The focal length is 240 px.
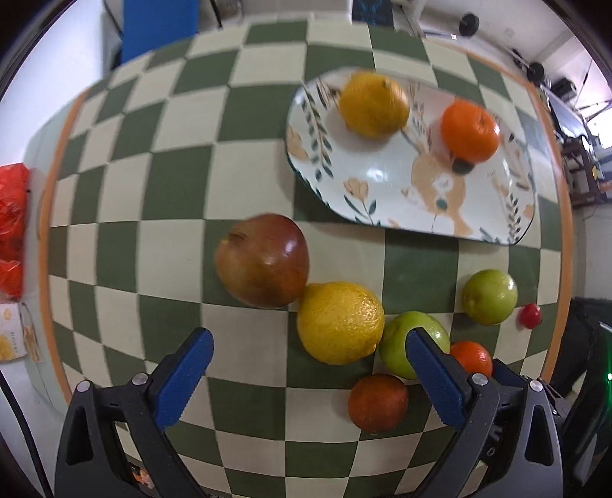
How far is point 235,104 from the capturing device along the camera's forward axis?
19.0 centimetres

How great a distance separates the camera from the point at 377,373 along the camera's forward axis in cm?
17.9

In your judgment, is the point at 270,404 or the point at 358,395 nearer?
the point at 358,395

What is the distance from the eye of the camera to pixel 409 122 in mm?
182

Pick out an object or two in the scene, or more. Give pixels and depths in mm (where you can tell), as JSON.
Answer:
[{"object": "lemon", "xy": [340, 323], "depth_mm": 139}, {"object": "pomegranate", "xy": [263, 261], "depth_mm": 136}, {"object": "snack box", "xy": [13, 337]}, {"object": "patterned oval plate", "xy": [493, 203], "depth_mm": 182}, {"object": "red plastic bag", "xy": [12, 226]}, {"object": "checked tablecloth", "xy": [172, 184], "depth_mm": 191}]

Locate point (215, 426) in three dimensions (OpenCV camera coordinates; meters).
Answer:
(-0.101, 0.181, 0.194)

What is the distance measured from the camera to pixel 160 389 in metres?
0.06

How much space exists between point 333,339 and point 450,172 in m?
0.18

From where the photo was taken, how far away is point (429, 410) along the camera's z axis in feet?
0.64

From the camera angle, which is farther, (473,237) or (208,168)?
(208,168)

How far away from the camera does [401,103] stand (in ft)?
0.45

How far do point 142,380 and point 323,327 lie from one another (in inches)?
4.14

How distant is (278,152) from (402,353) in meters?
0.19

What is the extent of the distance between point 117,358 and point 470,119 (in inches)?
17.40

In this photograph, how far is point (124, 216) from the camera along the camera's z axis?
19.1 cm

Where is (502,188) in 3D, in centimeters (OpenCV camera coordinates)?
(21.3, -7.9, 18.2)

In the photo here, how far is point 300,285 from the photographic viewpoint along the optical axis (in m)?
0.15

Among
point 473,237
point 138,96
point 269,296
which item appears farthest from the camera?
point 138,96
